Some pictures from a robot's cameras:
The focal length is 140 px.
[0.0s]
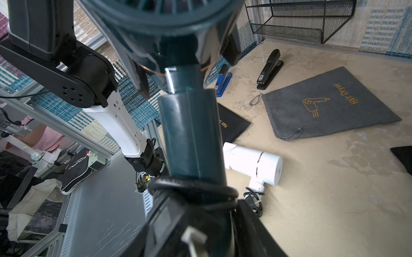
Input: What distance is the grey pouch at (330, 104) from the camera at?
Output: Approximately 409 mm.
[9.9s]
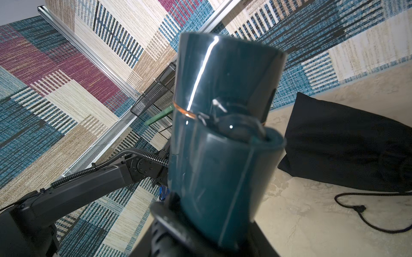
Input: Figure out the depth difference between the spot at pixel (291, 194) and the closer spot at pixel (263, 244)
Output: The spot at pixel (291, 194) sits 291 mm further back.
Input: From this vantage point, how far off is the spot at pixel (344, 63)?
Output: The depth is 437 mm.
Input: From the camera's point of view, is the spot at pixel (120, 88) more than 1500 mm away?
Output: no
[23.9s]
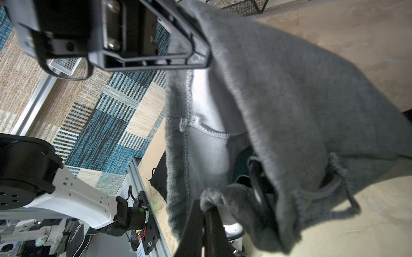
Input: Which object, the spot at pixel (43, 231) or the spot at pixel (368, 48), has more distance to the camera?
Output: The spot at pixel (43, 231) is further away.
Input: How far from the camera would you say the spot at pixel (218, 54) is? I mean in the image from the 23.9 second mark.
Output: I'd say 85 mm.
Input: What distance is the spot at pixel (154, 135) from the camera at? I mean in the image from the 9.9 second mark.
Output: Roughly 934 mm.
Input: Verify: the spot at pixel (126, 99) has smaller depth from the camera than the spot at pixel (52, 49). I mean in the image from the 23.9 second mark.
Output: no
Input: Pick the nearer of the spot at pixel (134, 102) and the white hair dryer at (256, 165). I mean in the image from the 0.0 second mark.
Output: Closer: the white hair dryer at (256, 165)
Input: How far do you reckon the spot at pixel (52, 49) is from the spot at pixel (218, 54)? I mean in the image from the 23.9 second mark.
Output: Straight line: 108 mm.
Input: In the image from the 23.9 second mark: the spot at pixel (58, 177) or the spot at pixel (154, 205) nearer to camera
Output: The spot at pixel (58, 177) is in front.
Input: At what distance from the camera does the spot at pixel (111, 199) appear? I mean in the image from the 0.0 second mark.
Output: Approximately 593 mm.
